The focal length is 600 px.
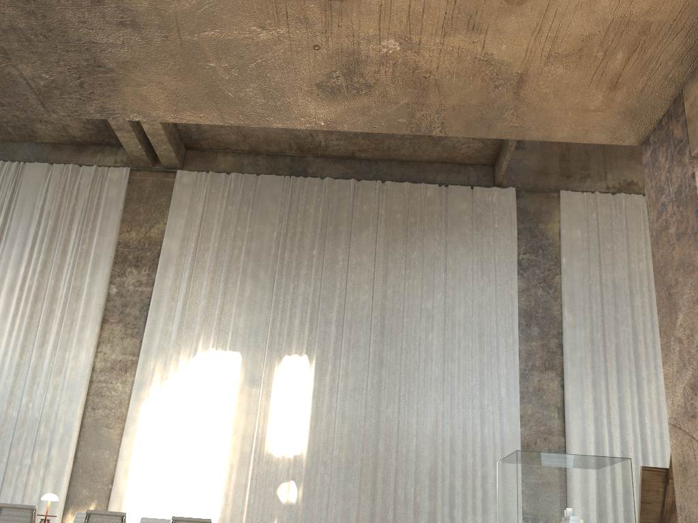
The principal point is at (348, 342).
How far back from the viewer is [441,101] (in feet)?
13.7

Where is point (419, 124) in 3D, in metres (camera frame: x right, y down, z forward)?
(0.52, -1.61, 4.42)

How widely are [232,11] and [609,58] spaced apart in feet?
7.67

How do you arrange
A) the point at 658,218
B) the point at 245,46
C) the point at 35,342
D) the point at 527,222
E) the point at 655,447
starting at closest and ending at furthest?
the point at 245,46, the point at 658,218, the point at 655,447, the point at 35,342, the point at 527,222

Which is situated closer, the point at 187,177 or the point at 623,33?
the point at 623,33

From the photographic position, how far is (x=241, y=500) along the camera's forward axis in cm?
1135

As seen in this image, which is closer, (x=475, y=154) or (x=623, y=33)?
(x=623, y=33)

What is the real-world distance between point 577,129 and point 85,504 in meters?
10.9

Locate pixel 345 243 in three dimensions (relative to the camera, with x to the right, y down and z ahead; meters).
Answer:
(-0.08, -2.15, 13.02)

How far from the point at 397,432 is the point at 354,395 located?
1.12 metres

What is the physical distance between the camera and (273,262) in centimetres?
1289

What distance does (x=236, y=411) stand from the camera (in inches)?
467

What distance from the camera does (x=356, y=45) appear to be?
3773mm

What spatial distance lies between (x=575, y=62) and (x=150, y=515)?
10.3m

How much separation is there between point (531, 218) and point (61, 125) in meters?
10.8

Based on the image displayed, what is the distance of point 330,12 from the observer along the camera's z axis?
355 centimetres

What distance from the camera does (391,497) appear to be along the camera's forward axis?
446 inches

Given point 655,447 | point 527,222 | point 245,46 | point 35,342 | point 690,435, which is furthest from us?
point 527,222

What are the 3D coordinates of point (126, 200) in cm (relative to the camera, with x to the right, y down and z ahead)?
(-507, -324, 1365)

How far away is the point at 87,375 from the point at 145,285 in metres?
2.25

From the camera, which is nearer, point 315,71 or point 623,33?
point 623,33

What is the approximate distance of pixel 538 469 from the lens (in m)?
55.1

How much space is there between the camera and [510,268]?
12784mm
